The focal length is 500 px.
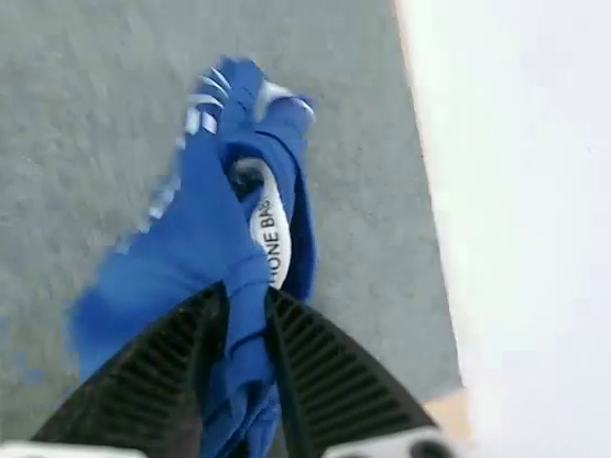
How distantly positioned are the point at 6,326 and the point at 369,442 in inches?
11.38

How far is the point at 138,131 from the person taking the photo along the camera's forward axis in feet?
1.164

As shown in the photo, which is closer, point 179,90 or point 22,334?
point 22,334

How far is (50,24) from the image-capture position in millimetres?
334

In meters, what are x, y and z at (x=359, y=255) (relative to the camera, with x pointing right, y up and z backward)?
(0.048, -0.024, -0.447)

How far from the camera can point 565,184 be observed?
18.21 inches

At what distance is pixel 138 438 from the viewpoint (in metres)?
0.082

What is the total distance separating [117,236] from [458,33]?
15.16 inches

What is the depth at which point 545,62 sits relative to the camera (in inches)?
17.80

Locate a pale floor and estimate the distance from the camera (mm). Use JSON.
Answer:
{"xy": [532, 184], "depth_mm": 484}

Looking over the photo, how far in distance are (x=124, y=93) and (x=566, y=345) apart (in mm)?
455

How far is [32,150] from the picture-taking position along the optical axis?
1.044ft

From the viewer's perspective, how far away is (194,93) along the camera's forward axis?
15.01 inches

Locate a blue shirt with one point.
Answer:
(219, 210)

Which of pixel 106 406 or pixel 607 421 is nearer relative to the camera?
pixel 106 406

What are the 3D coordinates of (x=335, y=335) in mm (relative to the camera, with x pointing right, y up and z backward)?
(6, -23, -111)

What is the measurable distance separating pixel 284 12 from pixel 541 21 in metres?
0.225

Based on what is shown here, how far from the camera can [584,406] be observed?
0.493 m
